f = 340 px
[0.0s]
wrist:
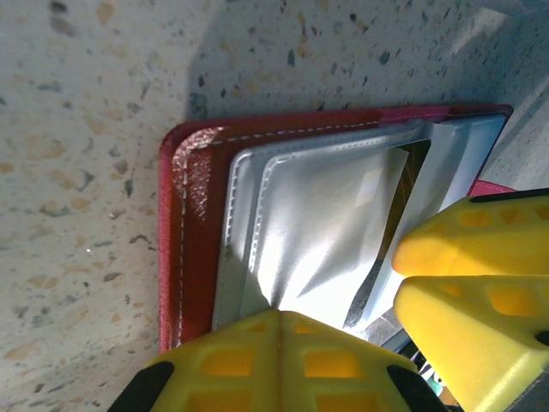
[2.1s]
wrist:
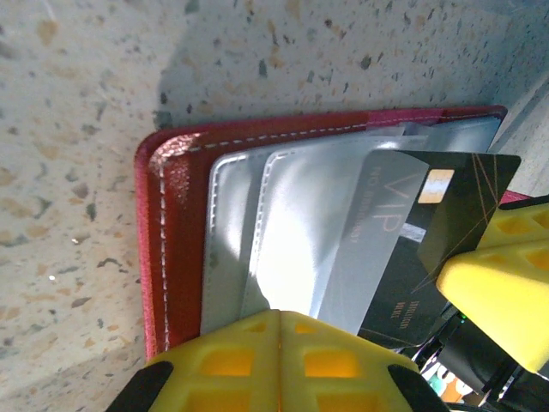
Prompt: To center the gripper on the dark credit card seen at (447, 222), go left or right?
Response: right

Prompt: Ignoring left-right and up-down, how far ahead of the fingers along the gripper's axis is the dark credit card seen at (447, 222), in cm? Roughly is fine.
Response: around 3 cm

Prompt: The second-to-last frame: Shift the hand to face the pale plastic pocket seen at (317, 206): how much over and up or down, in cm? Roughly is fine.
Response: 1 cm right, 4 cm up

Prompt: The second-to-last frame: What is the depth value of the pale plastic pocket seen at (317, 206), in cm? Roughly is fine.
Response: around 8 cm

